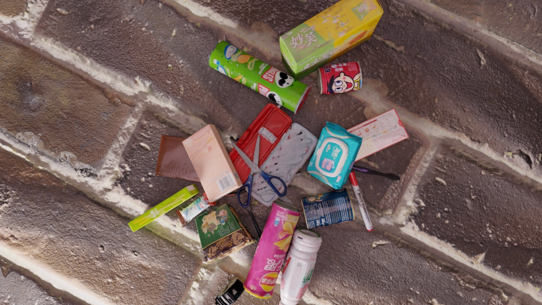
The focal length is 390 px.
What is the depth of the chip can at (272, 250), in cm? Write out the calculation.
Edges: (288, 204), (255, 296)
Physical span parallel to the image plane ≈ 22.4 cm
Apparent span = √((288 - 255)² + (296 - 204)²) = 98 px
Depth = focal length · physical span / apparent span = 390 · 22.4 / 98 = 89.1 cm
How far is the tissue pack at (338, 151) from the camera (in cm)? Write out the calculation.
Edges: (344, 128), (323, 182)
Physical span parallel to the image plane ≈ 13.1 cm
Apparent span = √((344 - 323)² + (182 - 128)²) = 58 px
Depth = focal length · physical span / apparent span = 390 · 13.1 / 58 = 88.1 cm
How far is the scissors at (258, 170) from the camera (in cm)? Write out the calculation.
Edges: (234, 139), (242, 207)
Physical span parallel to the image plane ≈ 15.4 cm
Apparent span = √((242 - 234)² + (207 - 139)²) = 68 px
Depth = focal length · physical span / apparent span = 390 · 15.4 / 68 = 88.3 cm
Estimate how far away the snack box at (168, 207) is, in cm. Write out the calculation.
Edges: (130, 228), (197, 186)
Physical span parallel to the image plane ≈ 18.2 cm
Apparent span = √((197 - 130)² + (228 - 186)²) = 79 px
Depth = focal length · physical span / apparent span = 390 · 18.2 / 79 = 89.8 cm
